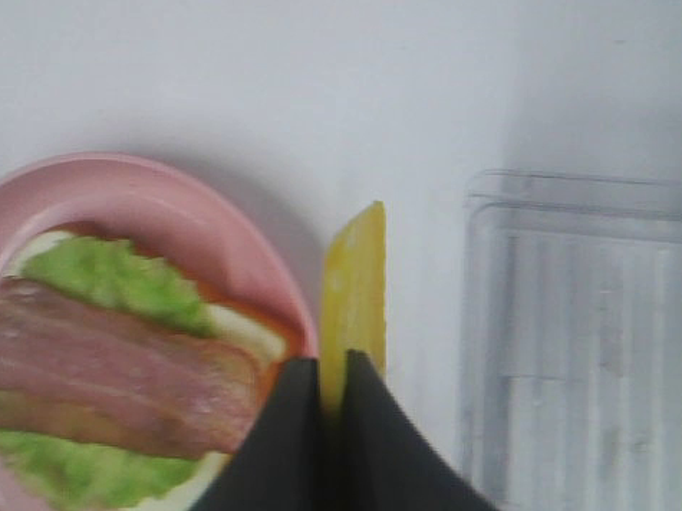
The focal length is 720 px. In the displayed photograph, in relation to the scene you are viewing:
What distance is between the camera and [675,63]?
0.918 ft

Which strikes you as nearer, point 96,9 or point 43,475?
point 43,475

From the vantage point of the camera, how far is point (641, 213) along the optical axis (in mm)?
281

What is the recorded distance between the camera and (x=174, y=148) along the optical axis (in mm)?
322

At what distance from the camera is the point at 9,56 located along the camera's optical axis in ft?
1.109

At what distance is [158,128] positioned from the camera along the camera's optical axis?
32.3cm

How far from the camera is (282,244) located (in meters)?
0.312

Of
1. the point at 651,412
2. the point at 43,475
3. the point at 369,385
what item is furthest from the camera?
the point at 43,475

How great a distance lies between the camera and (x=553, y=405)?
288 millimetres

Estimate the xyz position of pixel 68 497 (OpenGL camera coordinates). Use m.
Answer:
(-0.113, -0.100, -0.300)

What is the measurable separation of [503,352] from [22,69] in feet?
0.840

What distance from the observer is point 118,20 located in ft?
1.069

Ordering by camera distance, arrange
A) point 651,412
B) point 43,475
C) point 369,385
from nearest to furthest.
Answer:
point 369,385 < point 651,412 < point 43,475

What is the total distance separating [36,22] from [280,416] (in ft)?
1.002

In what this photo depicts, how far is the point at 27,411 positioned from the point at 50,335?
0.111 ft

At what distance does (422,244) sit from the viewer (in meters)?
0.299

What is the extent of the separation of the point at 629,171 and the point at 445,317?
0.299 ft

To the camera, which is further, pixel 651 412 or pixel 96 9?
pixel 96 9

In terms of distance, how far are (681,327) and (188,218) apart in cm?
20.1

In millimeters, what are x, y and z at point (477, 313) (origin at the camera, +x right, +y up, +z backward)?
(55, -23, -294)

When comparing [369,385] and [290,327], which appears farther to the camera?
[290,327]

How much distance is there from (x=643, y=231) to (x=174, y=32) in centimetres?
21.6

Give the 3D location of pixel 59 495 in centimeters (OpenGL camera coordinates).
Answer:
(-11.7, -9.9, -30.0)
